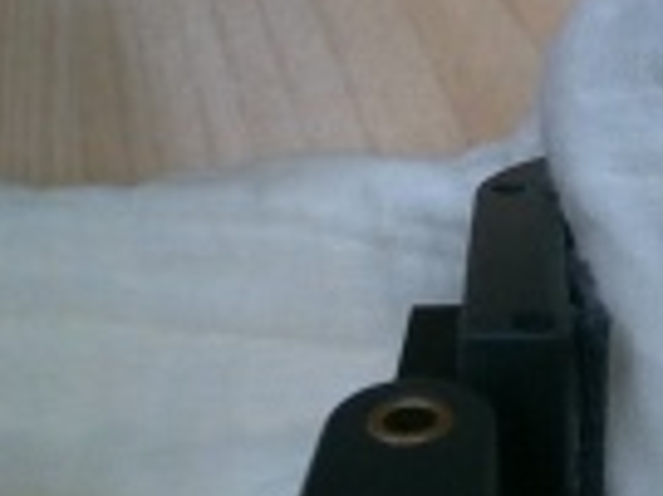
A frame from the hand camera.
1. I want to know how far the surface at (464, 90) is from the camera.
about 127 mm
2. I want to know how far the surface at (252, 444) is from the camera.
about 93 mm
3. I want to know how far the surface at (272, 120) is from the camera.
about 132 mm
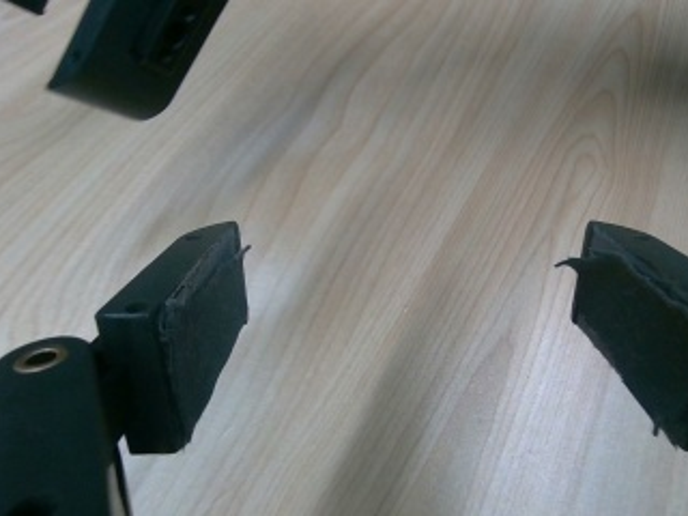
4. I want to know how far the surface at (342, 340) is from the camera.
about 169 mm
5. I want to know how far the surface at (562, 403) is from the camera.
about 157 mm
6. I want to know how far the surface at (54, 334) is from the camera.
about 172 mm
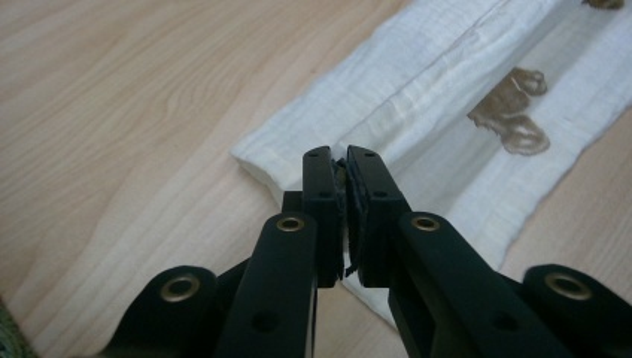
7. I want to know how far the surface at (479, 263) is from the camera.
about 62 mm
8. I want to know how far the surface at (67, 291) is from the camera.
about 154 mm
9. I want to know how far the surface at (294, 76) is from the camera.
about 207 mm
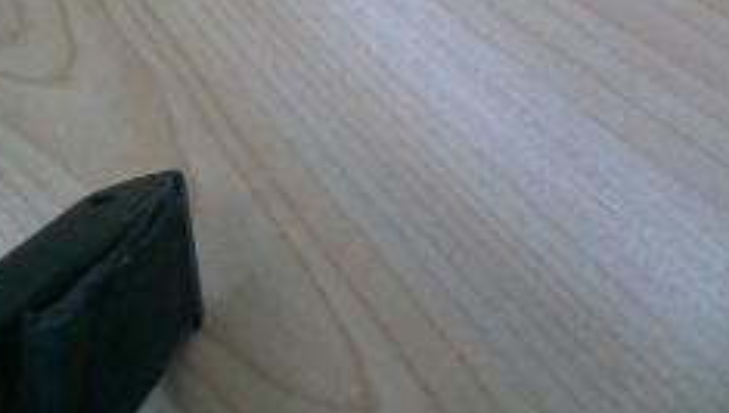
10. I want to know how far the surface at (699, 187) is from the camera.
about 98 mm
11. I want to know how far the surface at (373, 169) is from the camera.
about 106 mm
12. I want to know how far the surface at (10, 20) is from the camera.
about 126 mm
